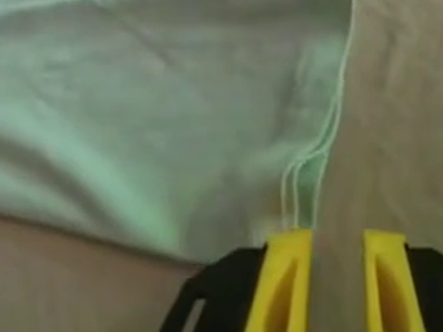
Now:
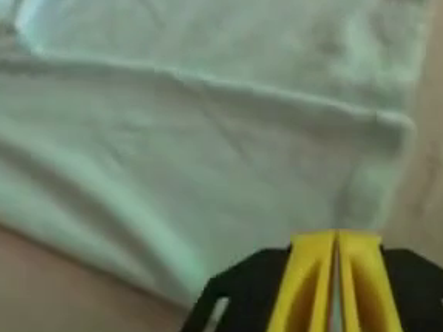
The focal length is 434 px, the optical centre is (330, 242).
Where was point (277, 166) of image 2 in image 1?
[209, 65]
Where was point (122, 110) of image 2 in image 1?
[47, 51]
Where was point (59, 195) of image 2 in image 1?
[0, 156]
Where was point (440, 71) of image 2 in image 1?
out of view
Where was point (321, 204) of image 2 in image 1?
[265, 96]
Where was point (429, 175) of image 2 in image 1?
[389, 39]
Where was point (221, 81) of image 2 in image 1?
out of view
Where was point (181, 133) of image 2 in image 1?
[106, 57]
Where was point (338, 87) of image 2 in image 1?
out of view
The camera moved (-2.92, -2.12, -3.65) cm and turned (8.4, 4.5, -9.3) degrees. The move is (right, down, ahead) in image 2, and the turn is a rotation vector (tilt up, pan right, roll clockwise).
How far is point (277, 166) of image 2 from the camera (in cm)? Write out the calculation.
Same point in image 1: (209, 65)
Lens distortion: too large to triangulate
Depth by eye ≈ 22.2 cm
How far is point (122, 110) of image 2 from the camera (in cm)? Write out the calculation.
Same point in image 1: (47, 51)
Lens distortion: too large to triangulate
Depth by eye ≈ 22.9 cm
